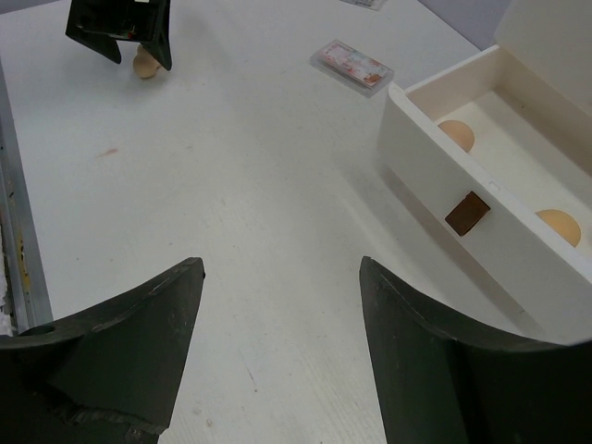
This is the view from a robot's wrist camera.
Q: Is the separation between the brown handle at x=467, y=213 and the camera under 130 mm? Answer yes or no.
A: no
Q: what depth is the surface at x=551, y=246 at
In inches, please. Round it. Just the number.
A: 10
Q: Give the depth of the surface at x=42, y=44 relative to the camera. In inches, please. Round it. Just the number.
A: 23
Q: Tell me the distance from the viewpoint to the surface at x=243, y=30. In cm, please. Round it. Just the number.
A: 61
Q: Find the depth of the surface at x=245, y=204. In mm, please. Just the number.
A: 437
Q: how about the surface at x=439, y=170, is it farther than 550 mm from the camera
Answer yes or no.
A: no
